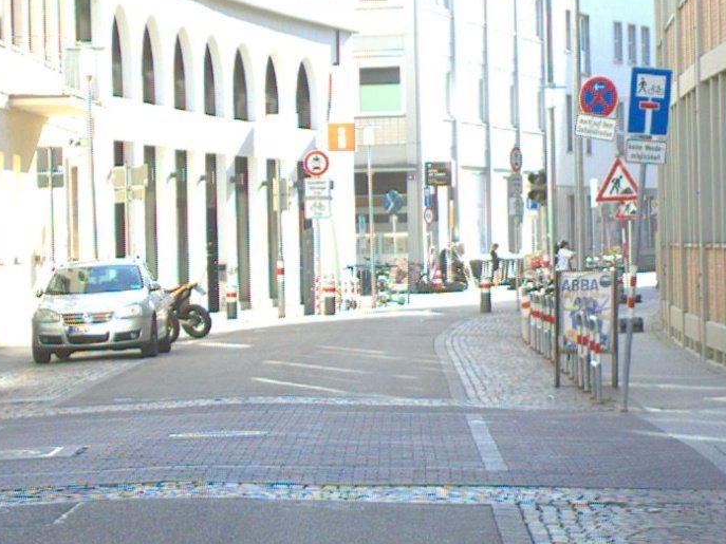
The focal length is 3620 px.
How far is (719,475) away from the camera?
23.9 metres

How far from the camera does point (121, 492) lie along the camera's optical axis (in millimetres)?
22504

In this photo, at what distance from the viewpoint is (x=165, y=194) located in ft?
221

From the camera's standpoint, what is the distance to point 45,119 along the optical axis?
197 ft

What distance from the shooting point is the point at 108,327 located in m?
51.1

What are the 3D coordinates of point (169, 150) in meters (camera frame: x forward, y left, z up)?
(79.45, 4.25, 2.65)

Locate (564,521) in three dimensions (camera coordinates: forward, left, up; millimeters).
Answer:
(20369, -1134, -1390)

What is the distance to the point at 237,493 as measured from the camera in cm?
2193

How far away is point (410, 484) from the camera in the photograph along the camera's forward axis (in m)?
23.0

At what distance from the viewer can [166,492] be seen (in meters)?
22.1

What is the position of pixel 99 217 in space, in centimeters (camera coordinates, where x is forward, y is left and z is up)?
(6840, 498, 104)

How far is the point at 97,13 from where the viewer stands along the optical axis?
69.9 meters
